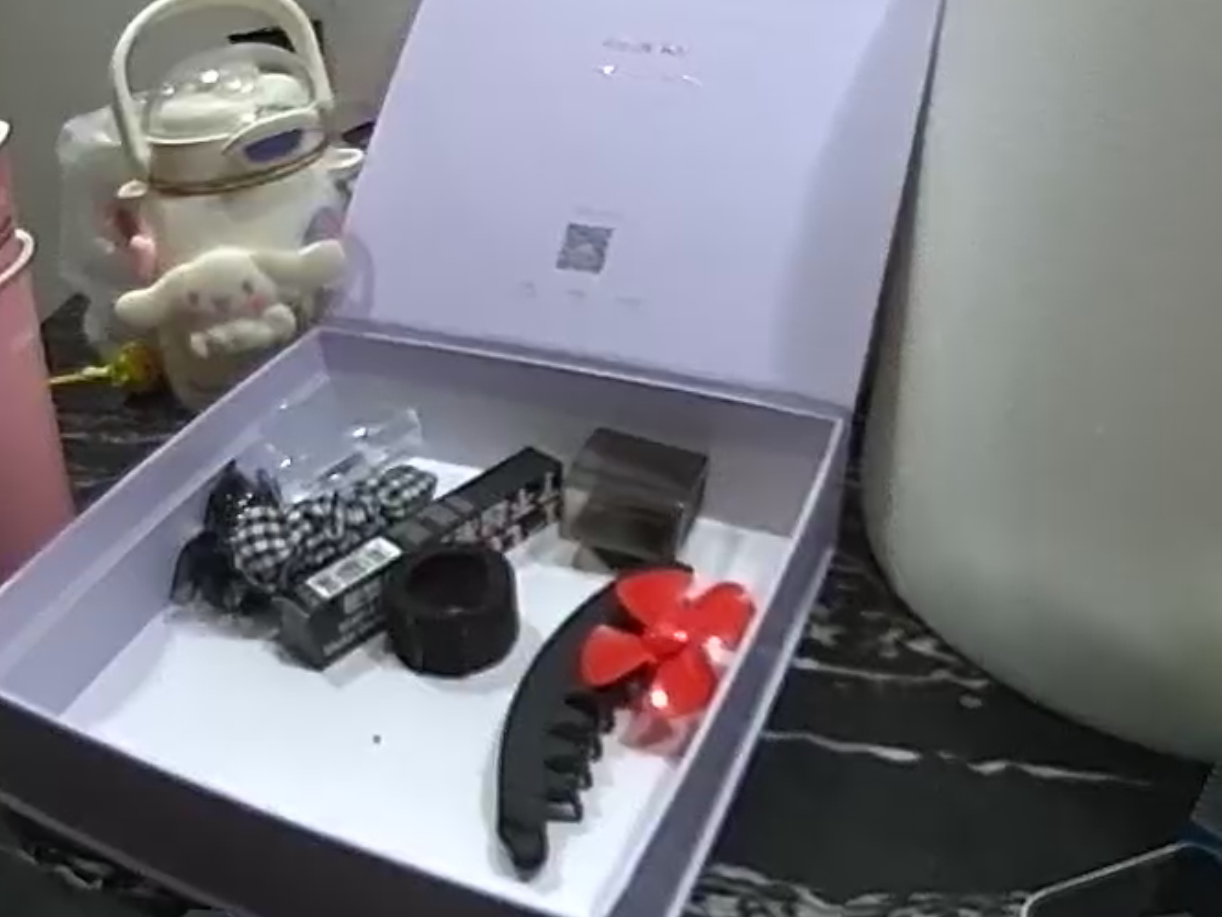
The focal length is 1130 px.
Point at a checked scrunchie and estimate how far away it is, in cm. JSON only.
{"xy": [329, 526], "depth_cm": 36.0}
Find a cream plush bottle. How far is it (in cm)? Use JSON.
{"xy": [219, 177], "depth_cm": 40.2}
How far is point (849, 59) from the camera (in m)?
0.39
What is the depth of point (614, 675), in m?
0.33
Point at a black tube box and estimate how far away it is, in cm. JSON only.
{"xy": [421, 535], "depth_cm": 37.7}
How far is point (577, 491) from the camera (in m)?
0.39
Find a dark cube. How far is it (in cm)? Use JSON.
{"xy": [636, 493], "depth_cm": 38.9}
